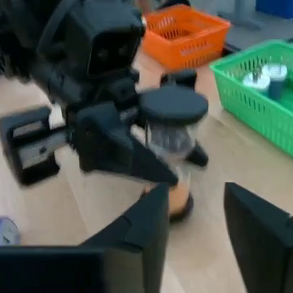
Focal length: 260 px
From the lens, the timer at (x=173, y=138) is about 176 mm away.
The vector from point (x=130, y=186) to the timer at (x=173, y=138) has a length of 117 mm.
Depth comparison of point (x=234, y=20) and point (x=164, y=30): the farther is point (x=234, y=20).
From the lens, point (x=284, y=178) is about 245 mm away.
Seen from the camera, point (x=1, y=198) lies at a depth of 300 mm.
